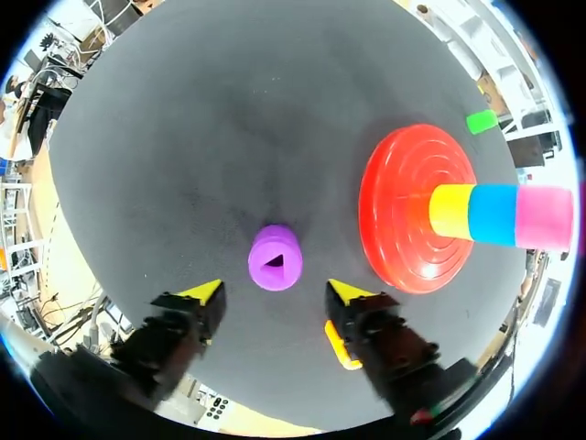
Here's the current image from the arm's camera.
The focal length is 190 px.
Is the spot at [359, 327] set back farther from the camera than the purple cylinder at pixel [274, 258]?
No
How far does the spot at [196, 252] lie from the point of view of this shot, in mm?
152 millimetres
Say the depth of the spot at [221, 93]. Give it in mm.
144 millimetres
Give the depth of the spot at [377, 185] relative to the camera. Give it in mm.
133 millimetres
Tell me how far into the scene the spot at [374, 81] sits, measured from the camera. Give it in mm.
146 millimetres
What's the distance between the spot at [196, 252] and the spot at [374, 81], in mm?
236 millimetres
